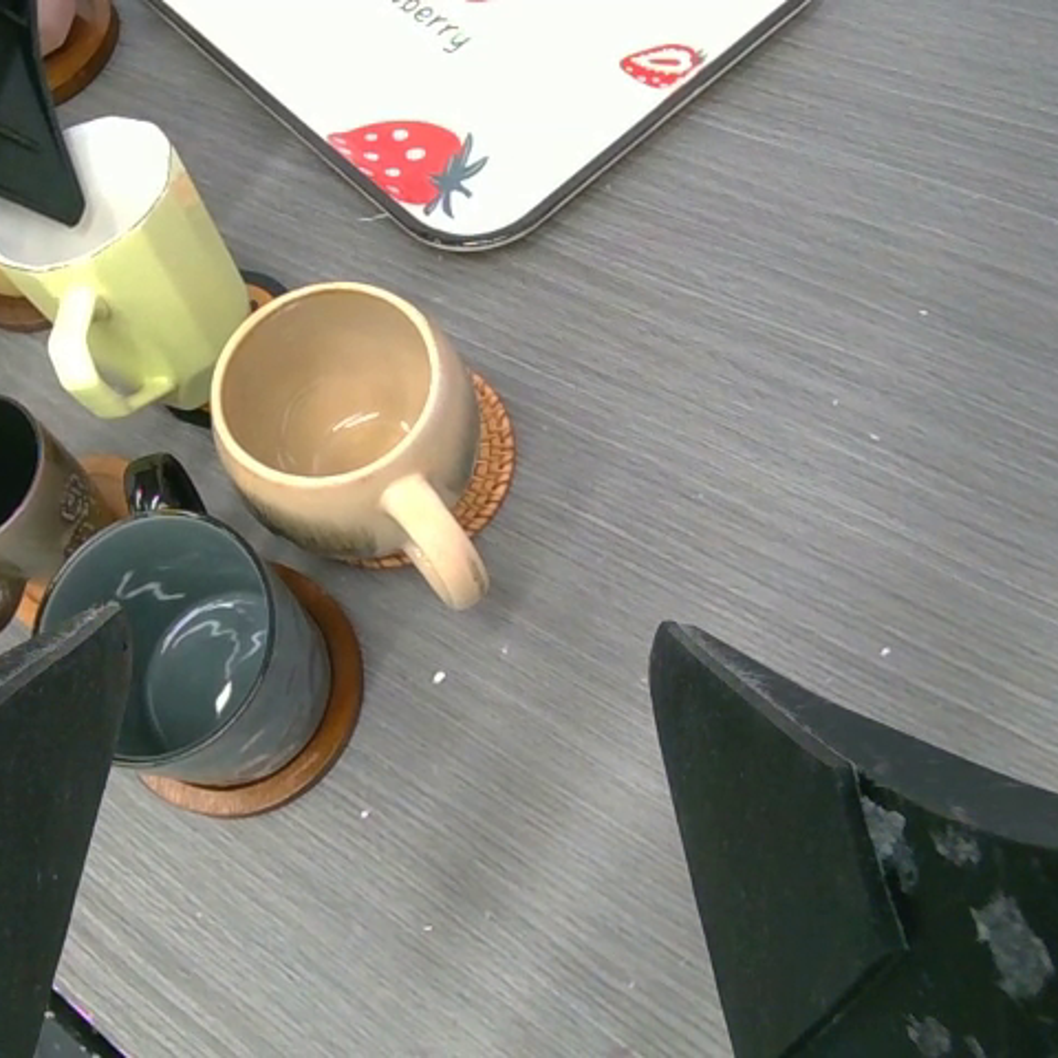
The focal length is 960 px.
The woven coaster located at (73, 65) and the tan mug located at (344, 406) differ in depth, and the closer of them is the tan mug.
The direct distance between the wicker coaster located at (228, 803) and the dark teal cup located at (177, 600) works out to 9 centimetres.
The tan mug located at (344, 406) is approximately 9 centimetres in width.
